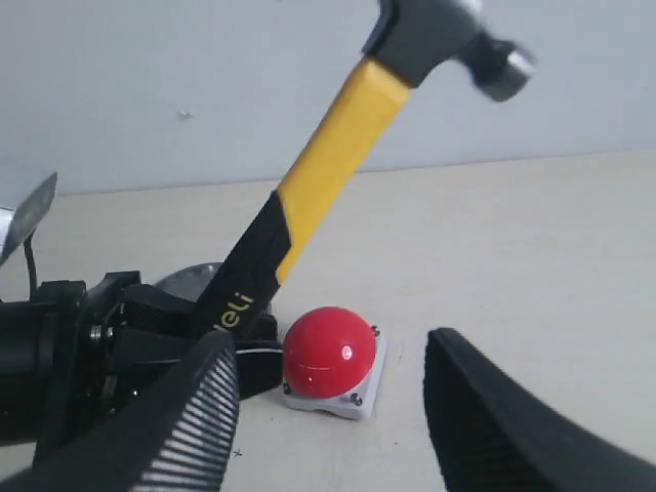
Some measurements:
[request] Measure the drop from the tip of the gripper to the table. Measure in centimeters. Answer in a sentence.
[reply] The tool tip's height over the table is 34.4 cm.
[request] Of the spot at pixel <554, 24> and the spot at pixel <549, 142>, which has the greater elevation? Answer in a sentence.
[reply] Of the spot at pixel <554, 24> and the spot at pixel <549, 142>, the spot at pixel <554, 24> is higher.
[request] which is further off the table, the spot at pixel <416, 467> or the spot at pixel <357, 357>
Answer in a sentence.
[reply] Of the spot at pixel <416, 467> and the spot at pixel <357, 357>, the spot at pixel <357, 357> is higher.
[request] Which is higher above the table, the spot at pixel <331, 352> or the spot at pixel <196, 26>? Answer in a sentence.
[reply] Of the spot at pixel <331, 352> and the spot at pixel <196, 26>, the spot at pixel <196, 26> is higher.
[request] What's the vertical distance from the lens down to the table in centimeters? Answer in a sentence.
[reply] The lens's height over the table is 44.8 cm.
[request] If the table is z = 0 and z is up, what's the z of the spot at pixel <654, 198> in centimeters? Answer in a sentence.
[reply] Relative to the table, the height of the spot at pixel <654, 198> is 0.0 cm.
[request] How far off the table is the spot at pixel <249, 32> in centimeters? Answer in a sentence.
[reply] The spot at pixel <249, 32> is 23.3 cm above the table.
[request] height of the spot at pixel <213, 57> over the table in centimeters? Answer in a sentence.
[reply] Relative to the table, the height of the spot at pixel <213, 57> is 20.9 cm.
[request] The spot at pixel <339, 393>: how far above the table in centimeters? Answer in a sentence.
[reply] The spot at pixel <339, 393> is 4.0 cm above the table.
